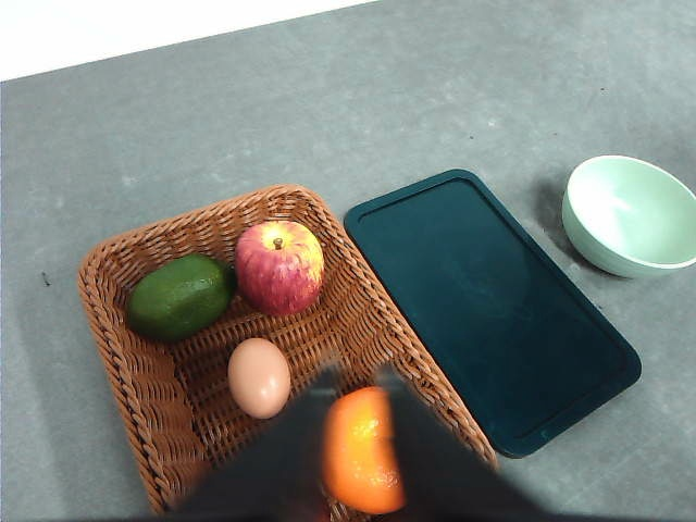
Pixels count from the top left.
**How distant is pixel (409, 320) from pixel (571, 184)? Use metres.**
roughly 0.22 metres

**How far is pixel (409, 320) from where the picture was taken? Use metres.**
Close to 0.44 metres.

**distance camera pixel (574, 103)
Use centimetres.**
It's roughly 65 centimetres from the lens.

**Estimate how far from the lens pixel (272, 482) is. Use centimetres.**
Around 8 centimetres.

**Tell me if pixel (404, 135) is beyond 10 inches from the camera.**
Yes.

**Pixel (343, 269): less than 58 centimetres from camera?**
Yes.

